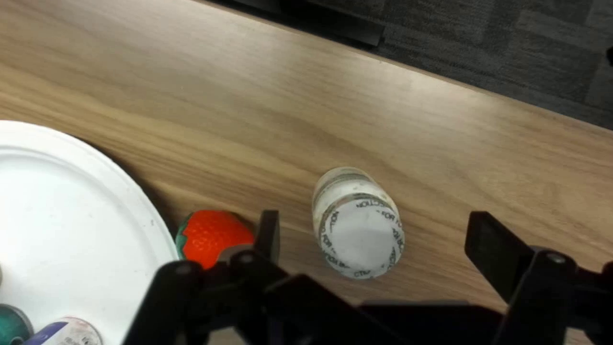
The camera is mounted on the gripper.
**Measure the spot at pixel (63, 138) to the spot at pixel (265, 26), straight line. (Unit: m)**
0.145 m

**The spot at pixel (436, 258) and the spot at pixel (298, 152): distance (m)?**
0.127 m

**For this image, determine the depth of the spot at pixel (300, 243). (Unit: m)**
0.253 m

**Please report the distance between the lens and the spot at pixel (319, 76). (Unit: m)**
0.233 m

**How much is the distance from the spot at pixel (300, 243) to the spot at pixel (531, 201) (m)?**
0.165 m

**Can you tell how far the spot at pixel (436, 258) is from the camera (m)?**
0.255 m

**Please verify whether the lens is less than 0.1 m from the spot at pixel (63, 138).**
No

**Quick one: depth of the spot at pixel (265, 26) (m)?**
0.228 m

